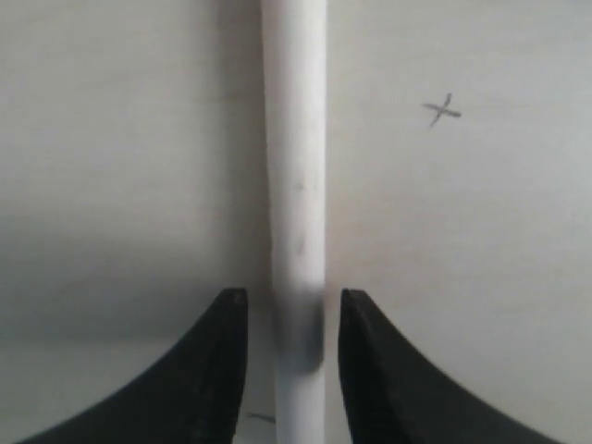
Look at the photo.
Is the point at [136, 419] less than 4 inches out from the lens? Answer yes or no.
Yes.
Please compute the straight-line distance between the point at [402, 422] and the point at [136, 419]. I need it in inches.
1.4 inches.
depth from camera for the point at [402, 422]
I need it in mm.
64 millimetres.
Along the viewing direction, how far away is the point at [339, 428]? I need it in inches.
5.6 inches.
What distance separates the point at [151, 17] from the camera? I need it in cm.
10.0 centimetres.
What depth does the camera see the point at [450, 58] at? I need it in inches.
4.2 inches.
